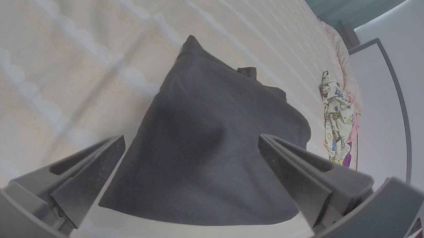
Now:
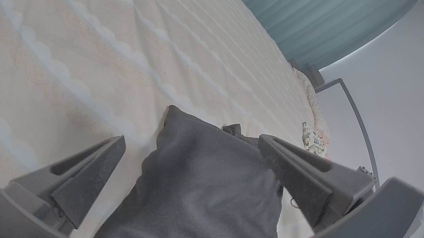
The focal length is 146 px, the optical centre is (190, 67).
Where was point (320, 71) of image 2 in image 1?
[355, 30]
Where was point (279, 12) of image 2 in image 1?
out of view
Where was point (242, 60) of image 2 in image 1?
out of view
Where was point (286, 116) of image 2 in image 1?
[288, 44]
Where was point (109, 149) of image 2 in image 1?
on the gripper
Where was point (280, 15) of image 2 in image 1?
out of view
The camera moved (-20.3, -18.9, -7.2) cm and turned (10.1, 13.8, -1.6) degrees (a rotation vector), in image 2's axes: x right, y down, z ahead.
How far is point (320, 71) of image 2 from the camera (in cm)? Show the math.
Match in image 1: (355, 30)
Lens distortion: too large to triangulate
Depth by eye ~ 157.6 cm
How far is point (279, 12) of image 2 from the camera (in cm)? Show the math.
Match in image 1: out of view, so can't triangulate
Depth by eye ~ 131.2 cm
